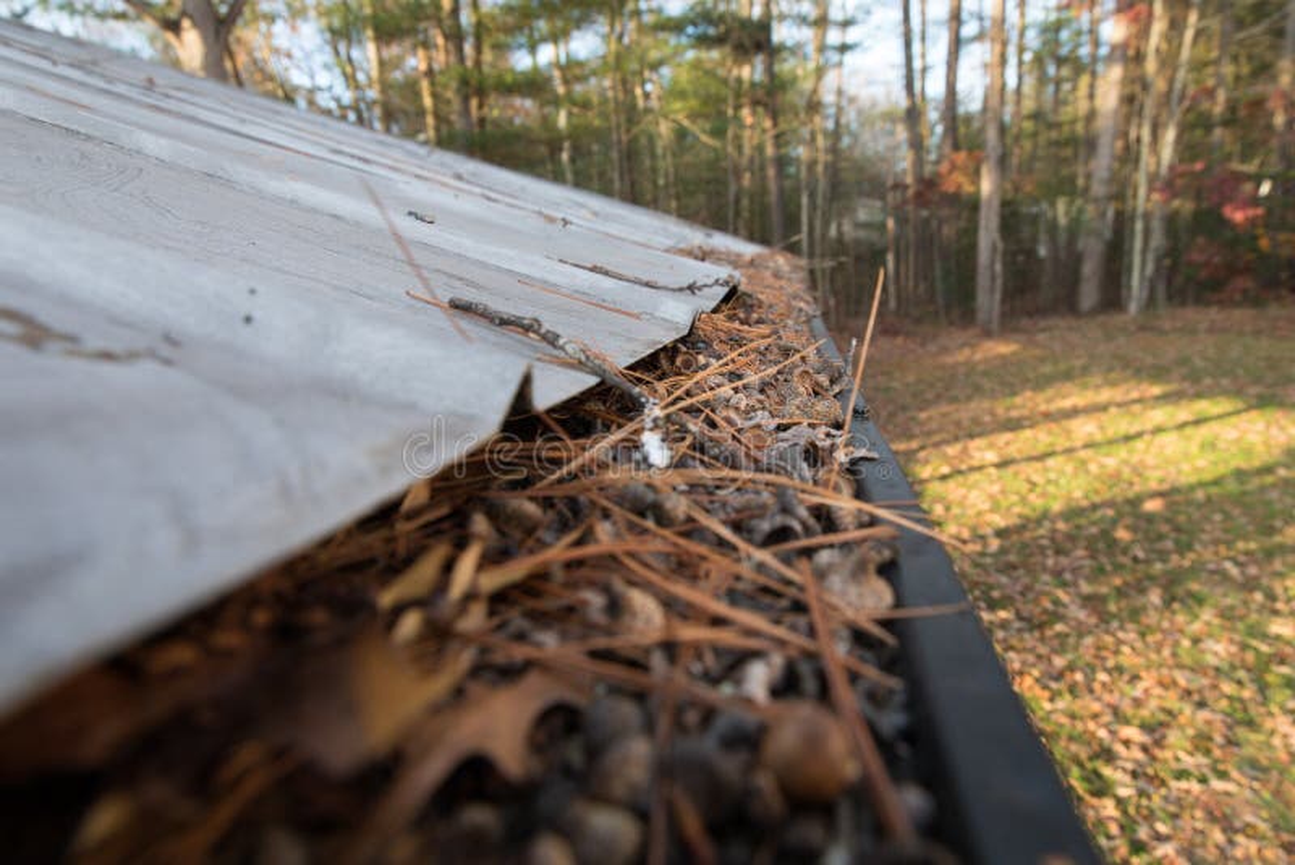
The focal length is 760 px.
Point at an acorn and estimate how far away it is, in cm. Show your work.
Position in the image: (810, 752)
Edge pixels: (777, 707), (839, 794)
Apparent size = √((839 − 777)² + (794 − 707)²) = 107 px
Actual size ≈ 1.8 cm
Distance = focal length × actual size ÷ apparent size = 760 × 1.8 ÷ 107 = 12.8 cm
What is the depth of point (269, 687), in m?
0.124
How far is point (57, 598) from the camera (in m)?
0.118
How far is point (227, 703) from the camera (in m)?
0.123
